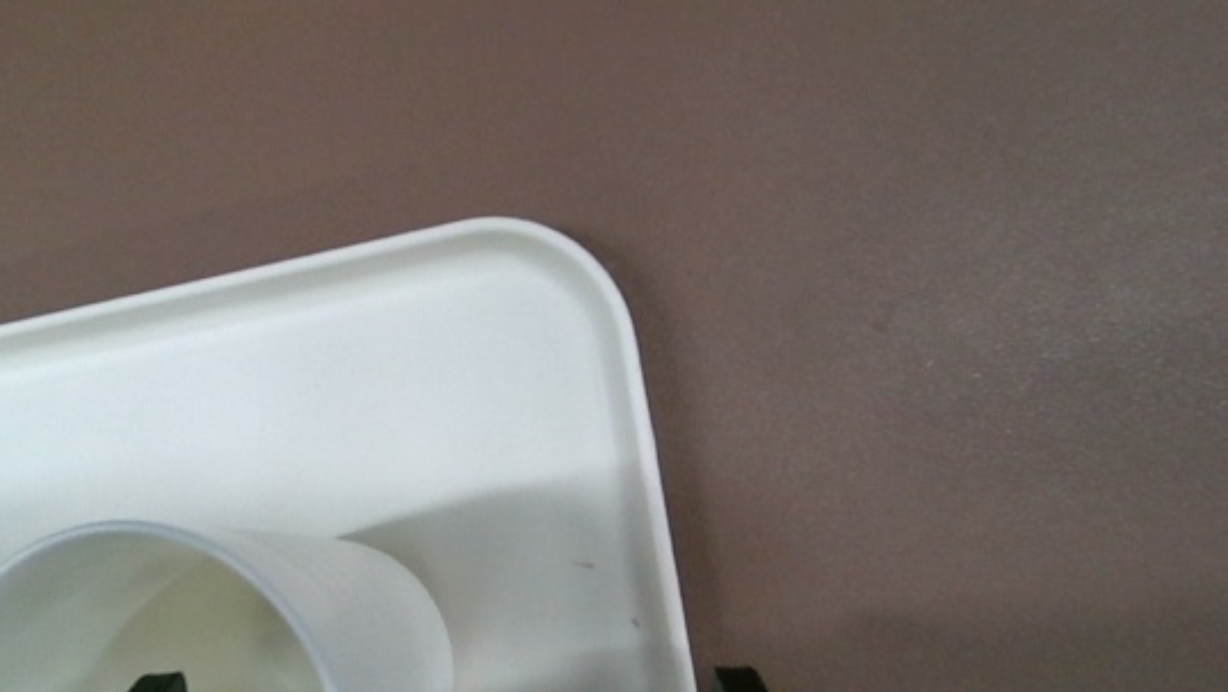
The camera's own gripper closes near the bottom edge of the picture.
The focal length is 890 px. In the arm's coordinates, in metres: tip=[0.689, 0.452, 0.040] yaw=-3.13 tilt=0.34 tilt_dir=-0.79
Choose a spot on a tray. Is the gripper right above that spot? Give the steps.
Tray: pixel (418, 393)
Going straight down, the gripper lands at: (449, 683)
Error right in the picture ≈ -0.017 m
Error up in the picture ≈ 0.057 m
Picture right, in the arm's axes = (cos(yaw), sin(yaw)) = (cos(-3.13), sin(-3.13)) = (-1.000, -0.012)
Picture up, in the arm's axes = (-sin(yaw), cos(yaw)) = (0.012, -1.000)
Move = error right × picture right + error up × picture up = -0.017 × (-1.000, -0.012) + 0.057 × (0.012, -1.000) = (0.018, -0.057) m
New position = tip + move = (0.689, 0.452) + (0.018, -0.057) = (0.707, 0.395) m
Length of the move = √(0.018² + (-0.057)²) = 0.060 m
Lined up (within 0.02 m)? 0.060 ≥ 0.02, so no
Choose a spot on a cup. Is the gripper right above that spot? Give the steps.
Cup: pixel (311, 649)
Going straight down, the gripper lands at: (449, 683)
Error right in the picture ≈ -0.009 m
Error up in the picture ≈ 0.013 m
Picture right, in the arm's axes = (cos(yaw), sin(yaw)) = (cos(-3.13), sin(-3.13)) = (-1.000, -0.012)
Picture up, in the arm's axes = (-sin(yaw), cos(yaw)) = (0.012, -1.000)
Move = error right × picture right + error up × picture up = -0.009 × (-1.000, -0.012) + 0.013 × (0.012, -1.000) = (0.009, -0.013) m
New position = tip + move = (0.689, 0.452) + (0.009, -0.013) = (0.698, 0.439) m
Length of the move = √(0.009² + (-0.013)²) = 0.016 m
Lined up (within 0.02 m)? 0.016 < 0.02, so yes
